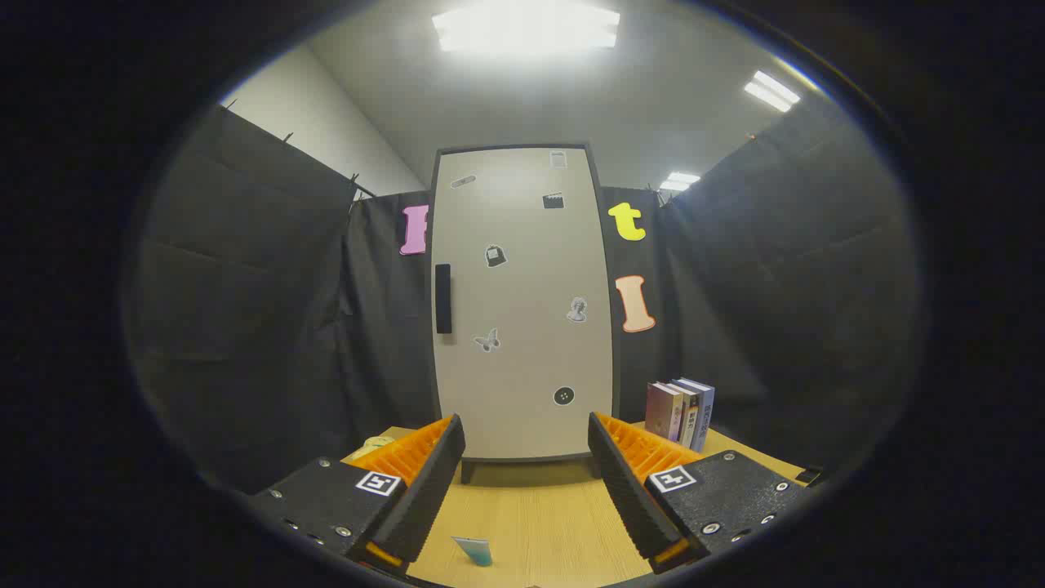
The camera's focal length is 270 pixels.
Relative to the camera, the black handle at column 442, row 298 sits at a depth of 477 mm.
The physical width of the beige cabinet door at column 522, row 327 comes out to 330 mm.
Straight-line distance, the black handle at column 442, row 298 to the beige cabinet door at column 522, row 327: 160 mm.
